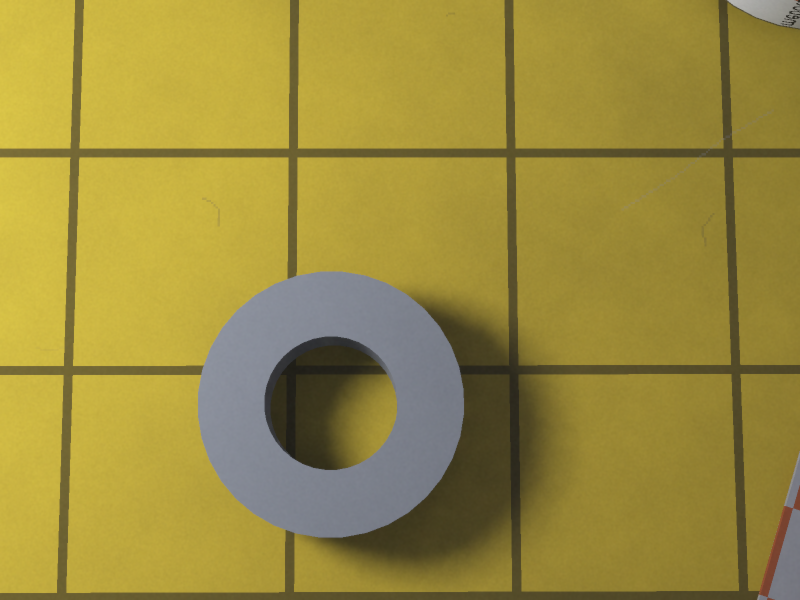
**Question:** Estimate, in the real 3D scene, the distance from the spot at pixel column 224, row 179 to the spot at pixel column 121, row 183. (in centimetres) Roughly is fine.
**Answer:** 3 cm

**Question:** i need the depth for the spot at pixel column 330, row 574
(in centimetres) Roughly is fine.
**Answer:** 36 cm

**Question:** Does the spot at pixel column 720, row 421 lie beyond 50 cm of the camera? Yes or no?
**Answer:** no

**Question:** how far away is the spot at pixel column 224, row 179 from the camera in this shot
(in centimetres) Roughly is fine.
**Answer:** 38 cm

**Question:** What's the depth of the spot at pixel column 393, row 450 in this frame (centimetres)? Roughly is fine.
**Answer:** 35 cm

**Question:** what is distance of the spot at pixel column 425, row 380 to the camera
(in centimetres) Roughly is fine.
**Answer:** 35 cm

